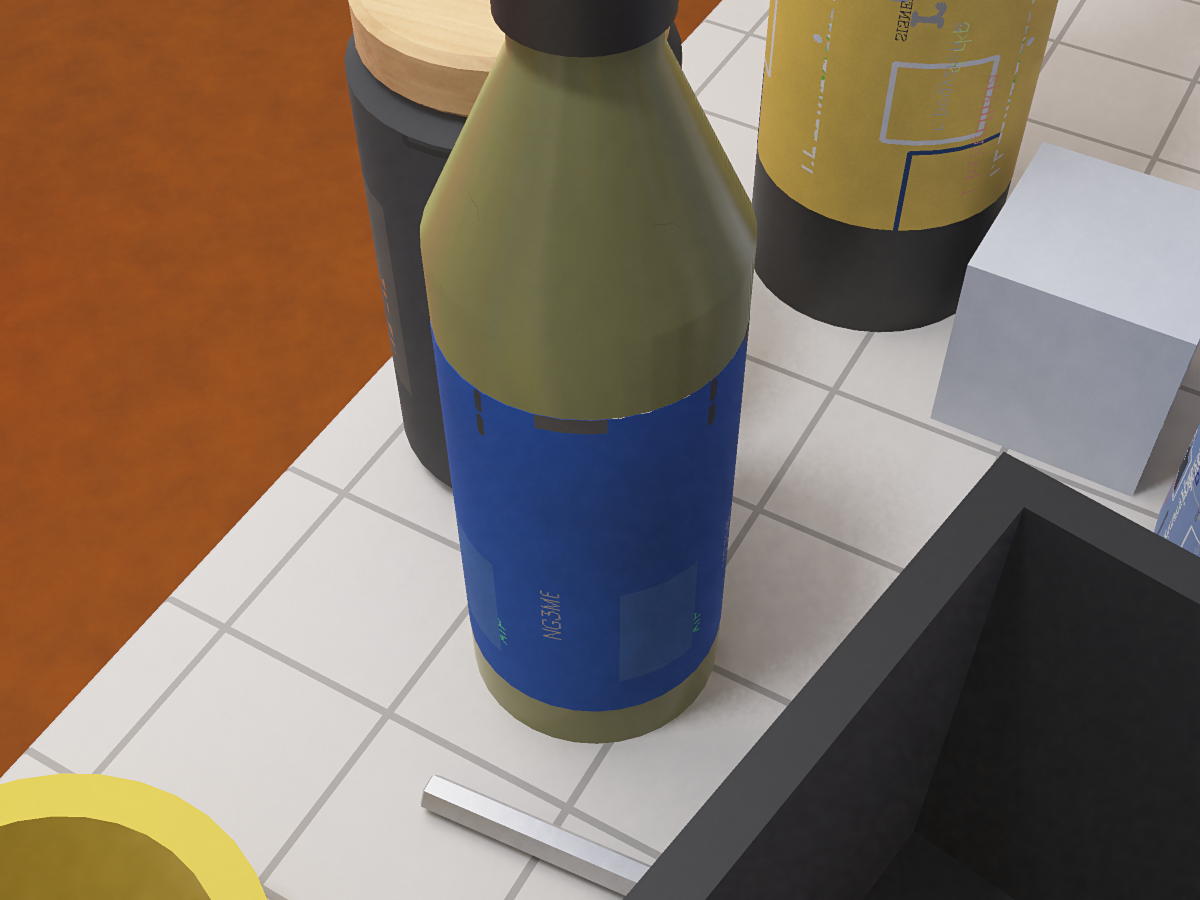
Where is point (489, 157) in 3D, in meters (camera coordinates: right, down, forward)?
(-0.018, -0.048, 0.240)

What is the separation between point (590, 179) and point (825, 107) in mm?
172

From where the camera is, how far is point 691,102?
243 mm

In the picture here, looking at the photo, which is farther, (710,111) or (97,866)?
(710,111)

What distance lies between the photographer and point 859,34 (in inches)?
14.41

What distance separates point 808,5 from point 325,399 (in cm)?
130.2

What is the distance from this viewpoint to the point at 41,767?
13.58 inches

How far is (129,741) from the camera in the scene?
0.349 metres

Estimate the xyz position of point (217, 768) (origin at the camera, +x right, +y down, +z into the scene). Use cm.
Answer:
(-9.1, 7.5, 34.4)

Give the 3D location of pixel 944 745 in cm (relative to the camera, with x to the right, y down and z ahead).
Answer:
(7.1, 6.1, 29.9)

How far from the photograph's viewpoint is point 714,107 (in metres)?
0.513

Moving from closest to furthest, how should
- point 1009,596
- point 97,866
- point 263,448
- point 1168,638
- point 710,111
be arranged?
point 1168,638 → point 1009,596 → point 97,866 → point 710,111 → point 263,448

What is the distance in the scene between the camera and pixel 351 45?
0.323 metres

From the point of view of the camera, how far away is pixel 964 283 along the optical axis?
1.233 ft

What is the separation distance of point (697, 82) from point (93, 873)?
341 mm

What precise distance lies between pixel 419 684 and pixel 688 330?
14.6cm

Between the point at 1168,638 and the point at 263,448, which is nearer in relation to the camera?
the point at 1168,638

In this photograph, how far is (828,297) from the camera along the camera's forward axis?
1.421 feet

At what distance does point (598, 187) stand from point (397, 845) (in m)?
0.170

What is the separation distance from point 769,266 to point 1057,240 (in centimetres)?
9.5

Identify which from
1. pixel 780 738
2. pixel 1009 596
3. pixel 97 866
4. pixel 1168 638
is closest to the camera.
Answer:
pixel 780 738

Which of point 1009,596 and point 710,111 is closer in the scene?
point 1009,596

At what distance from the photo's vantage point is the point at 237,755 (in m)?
0.347
